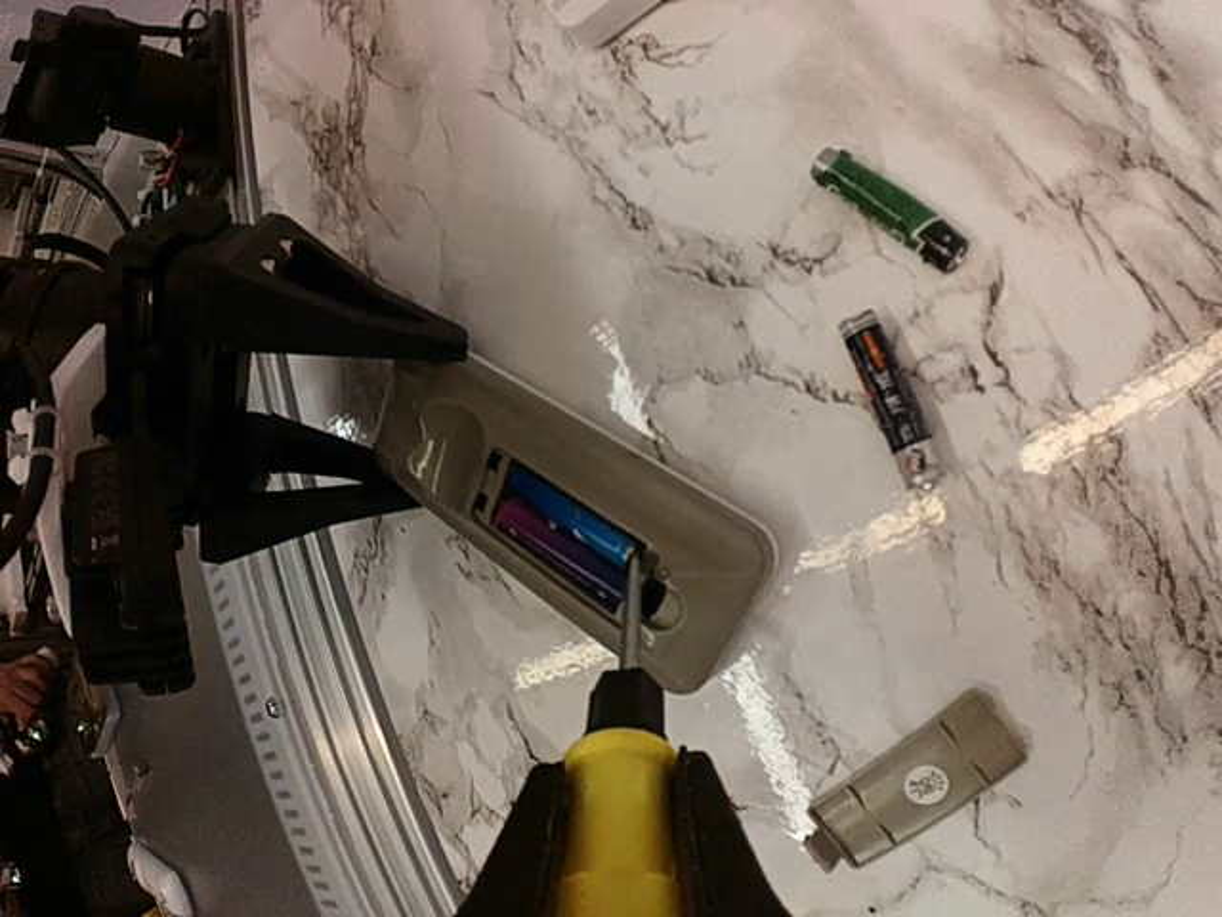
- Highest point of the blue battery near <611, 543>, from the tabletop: 0.7 in.
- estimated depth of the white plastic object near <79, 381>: 5.6 in.
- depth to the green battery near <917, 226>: 5.4 in.
